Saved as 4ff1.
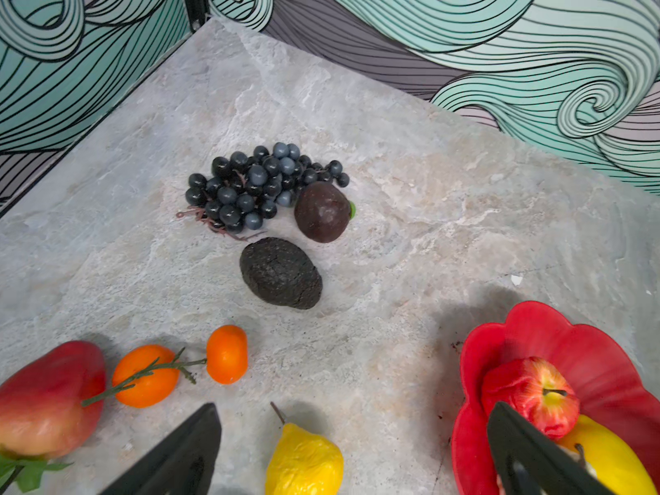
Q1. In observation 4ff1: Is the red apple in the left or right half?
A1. Right.

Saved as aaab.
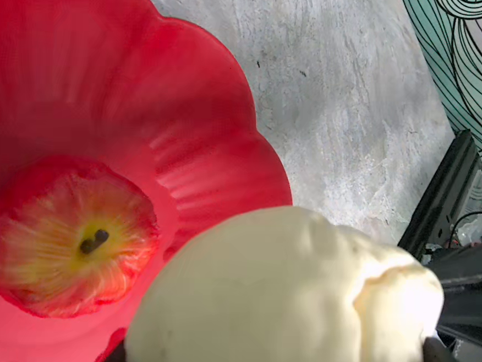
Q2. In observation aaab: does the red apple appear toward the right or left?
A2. Left.

